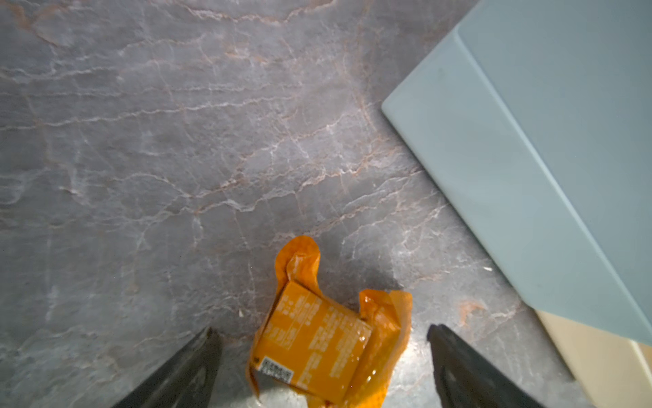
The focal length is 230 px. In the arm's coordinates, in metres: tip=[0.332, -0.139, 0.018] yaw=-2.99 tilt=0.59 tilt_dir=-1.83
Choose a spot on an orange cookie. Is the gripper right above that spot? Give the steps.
Orange cookie: at (317, 339)
Going straight down, the gripper lands at: (324, 335)
Gap right in the picture ≈ -0.004 m
Gap up in the picture ≈ 0.001 m
Picture right, in the arm's axes = (cos(yaw), sin(yaw)) = (cos(-2.99), sin(-2.99)) = (-0.989, -0.151)
Picture up, in the arm's axes = (-sin(yaw), cos(yaw)) = (0.151, -0.989)
Move = gap right × picture right + gap up × picture up = -0.004 × (-0.989, -0.151) + 0.001 × (0.151, -0.989) = (0.004, 0.000) m
Target = tip + move = (0.332, -0.139) + (0.004, 0.000) = (0.336, -0.139) m
Distance to move = √(0.004² + 0.000²) = 0.004 m
Lined up (within 0.02 m)? 0.004 < 0.02, so yes
